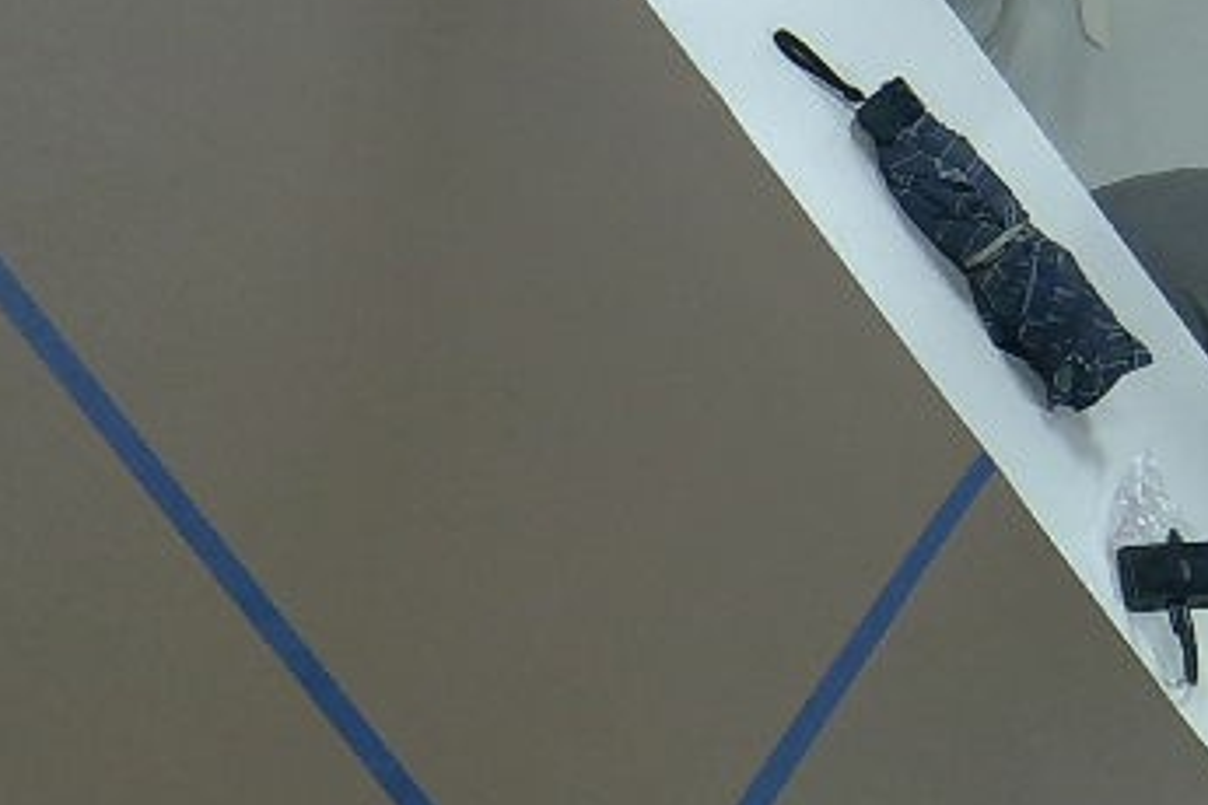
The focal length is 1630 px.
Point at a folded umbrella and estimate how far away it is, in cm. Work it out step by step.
Position in the image: (989, 236)
Edge pixels: (923, 230), (997, 172)
Size in the image = √((997 - 923)² + (230 - 172)²) = 94 px
True size ≈ 5.7 cm
Depth = focal length · true size / size in the image = 1630 · 5.7 / 94 = 98.8 cm
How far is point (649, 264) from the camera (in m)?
0.61
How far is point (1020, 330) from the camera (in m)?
1.05
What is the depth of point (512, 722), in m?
0.45
